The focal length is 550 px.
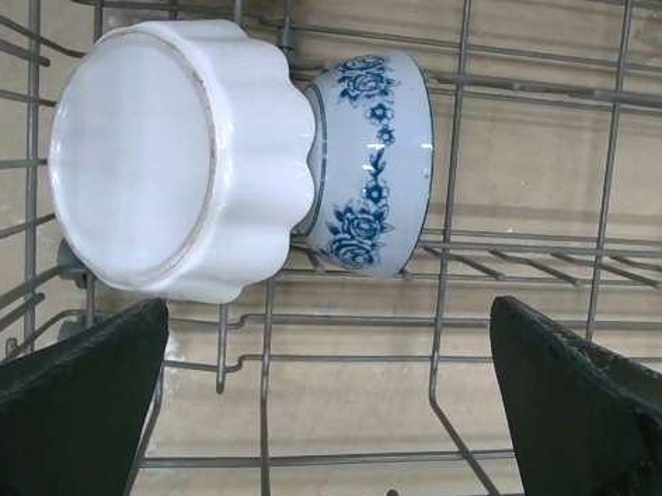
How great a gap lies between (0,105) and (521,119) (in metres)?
0.335

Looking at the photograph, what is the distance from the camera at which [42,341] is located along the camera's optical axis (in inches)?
13.72

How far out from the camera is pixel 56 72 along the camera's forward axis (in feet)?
1.077

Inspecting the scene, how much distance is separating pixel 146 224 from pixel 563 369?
0.189 meters

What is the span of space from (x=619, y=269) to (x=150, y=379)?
356 mm

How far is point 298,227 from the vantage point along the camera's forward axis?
26.3cm

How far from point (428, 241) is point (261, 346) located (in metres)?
0.133

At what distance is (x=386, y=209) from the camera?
0.233 m

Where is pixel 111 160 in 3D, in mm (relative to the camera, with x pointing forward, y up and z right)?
(249, 40, -99)

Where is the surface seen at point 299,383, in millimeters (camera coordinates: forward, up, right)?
(382, -93, -21)

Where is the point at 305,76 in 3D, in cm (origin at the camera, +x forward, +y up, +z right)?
(34.8, 11.1, -1.7)

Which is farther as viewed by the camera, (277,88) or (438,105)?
(438,105)

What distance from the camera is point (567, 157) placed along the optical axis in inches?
14.94

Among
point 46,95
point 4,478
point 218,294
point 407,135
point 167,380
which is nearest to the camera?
point 4,478

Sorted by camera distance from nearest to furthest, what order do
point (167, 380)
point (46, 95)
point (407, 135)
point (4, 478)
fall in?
point (4, 478), point (407, 135), point (46, 95), point (167, 380)

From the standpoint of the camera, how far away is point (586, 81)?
37.3 centimetres

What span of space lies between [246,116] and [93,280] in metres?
0.168

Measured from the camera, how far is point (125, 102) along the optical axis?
0.791 feet

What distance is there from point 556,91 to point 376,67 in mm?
187

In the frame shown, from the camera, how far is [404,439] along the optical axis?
0.399 metres

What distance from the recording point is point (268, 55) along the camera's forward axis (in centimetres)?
23.9

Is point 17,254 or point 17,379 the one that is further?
point 17,254

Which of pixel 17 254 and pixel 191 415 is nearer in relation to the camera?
pixel 17 254
